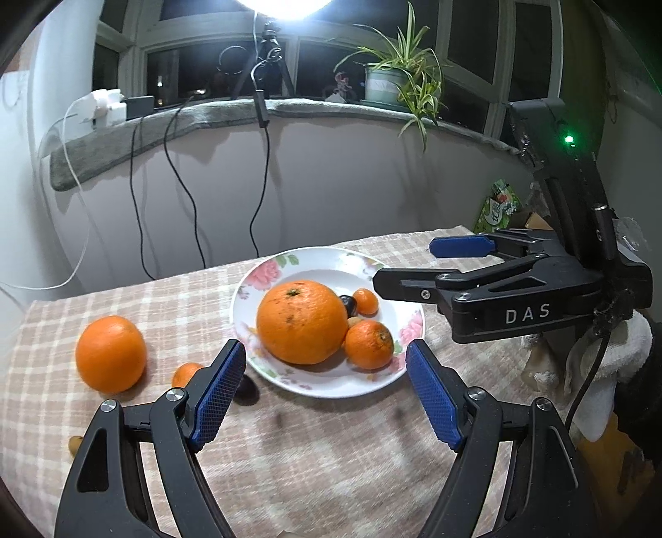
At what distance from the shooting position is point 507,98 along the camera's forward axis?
1233 mm

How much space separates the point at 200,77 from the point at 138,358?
1.187 m

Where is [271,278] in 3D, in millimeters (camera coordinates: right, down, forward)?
(-57, 4, 261)

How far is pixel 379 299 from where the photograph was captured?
0.264 metres

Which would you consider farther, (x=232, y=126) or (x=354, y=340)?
(x=232, y=126)

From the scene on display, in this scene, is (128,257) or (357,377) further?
(128,257)

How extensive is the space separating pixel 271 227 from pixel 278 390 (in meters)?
0.377

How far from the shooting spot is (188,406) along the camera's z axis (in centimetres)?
6.6

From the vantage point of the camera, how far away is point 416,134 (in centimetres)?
49.0

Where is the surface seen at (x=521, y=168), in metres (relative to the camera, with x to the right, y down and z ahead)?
(0.765, -0.417, 0.713)

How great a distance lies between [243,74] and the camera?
370 mm

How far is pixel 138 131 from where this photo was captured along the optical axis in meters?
0.275

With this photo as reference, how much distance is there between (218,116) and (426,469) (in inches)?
19.92

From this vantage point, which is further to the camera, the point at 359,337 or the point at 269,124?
the point at 269,124

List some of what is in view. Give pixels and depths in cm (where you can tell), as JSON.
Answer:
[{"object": "small brown fruit", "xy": [75, 445]}, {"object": "white cloth", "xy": [612, 360]}, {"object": "small mandarin", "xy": [186, 373]}, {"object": "green packet", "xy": [499, 205], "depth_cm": 67.9}, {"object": "potted plant", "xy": [397, 79], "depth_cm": 42.7}, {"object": "dark fruit", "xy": [247, 391], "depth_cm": 17.5}]

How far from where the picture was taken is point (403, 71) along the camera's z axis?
410 mm

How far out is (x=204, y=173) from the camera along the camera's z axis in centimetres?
38.2

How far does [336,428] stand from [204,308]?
0.179m
